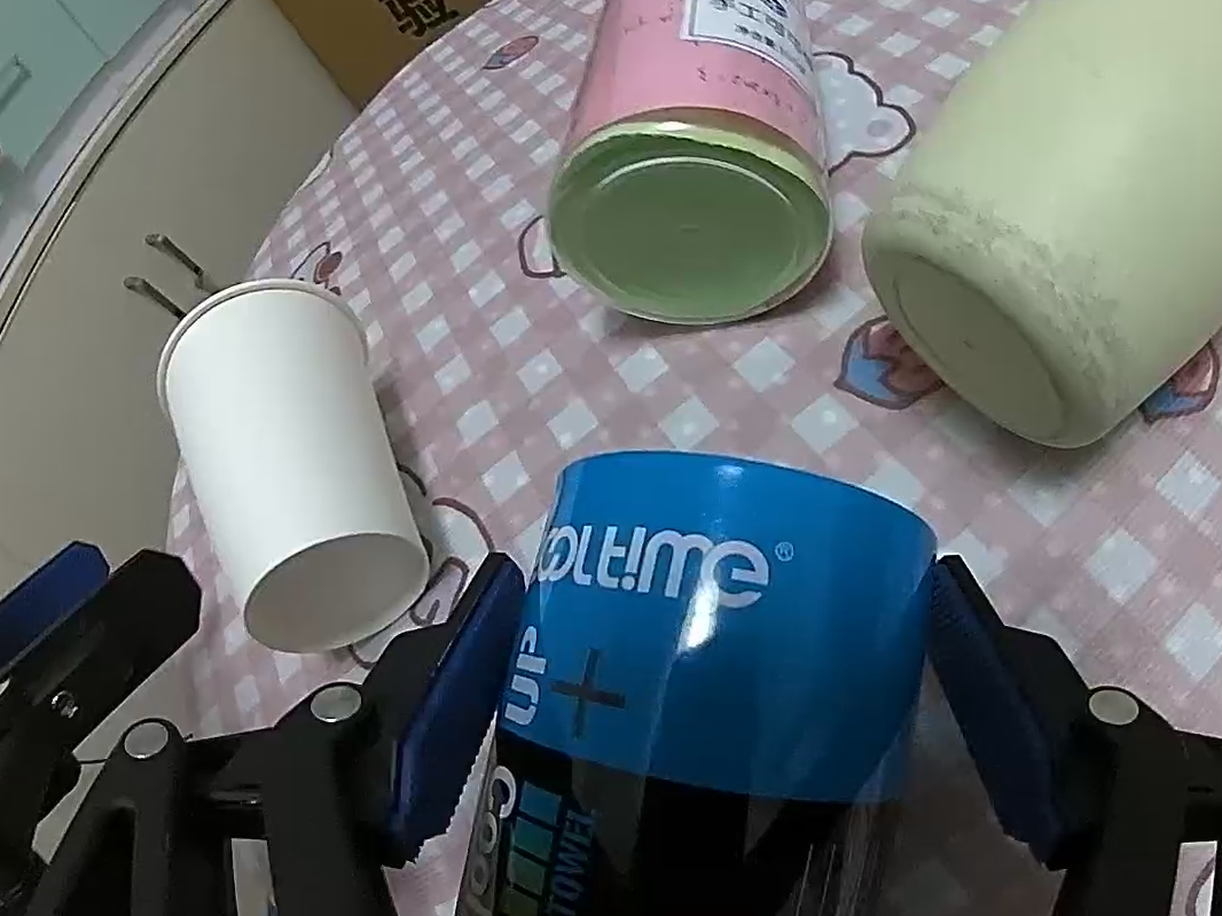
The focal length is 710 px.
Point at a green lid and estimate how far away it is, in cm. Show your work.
Location: (683, 227)
Edge pixels: (550, 216), (830, 236)
Size in pixels = sqrt((830 - 550)**2 + (236 - 216)**2) = 281 px
Real size ~ 6.4 cm
Depth = focal length * real size / size in pixels = 710 * 6.4 / 281 = 16.2 cm
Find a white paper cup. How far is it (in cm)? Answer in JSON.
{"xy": [263, 377], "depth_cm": 15.4}
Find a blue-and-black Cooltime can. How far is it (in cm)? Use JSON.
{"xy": [715, 678], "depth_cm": 7.7}
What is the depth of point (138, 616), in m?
0.09
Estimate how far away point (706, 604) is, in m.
0.08
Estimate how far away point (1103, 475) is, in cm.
13.4
